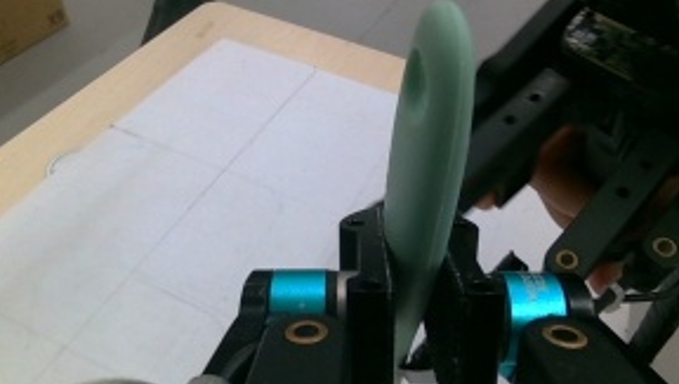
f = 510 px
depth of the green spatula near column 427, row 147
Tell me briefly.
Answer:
The distance between the lens and the green spatula near column 427, row 147 is 83 mm.
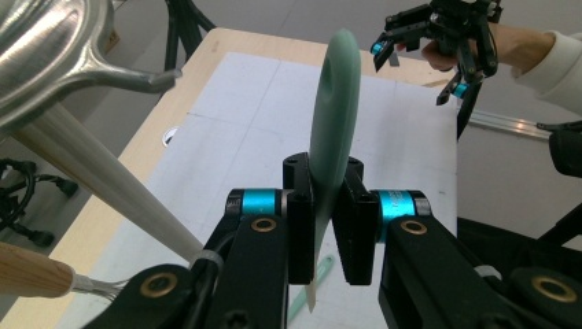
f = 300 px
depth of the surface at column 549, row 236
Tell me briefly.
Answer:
The distance between the lens and the surface at column 549, row 236 is 643 mm.
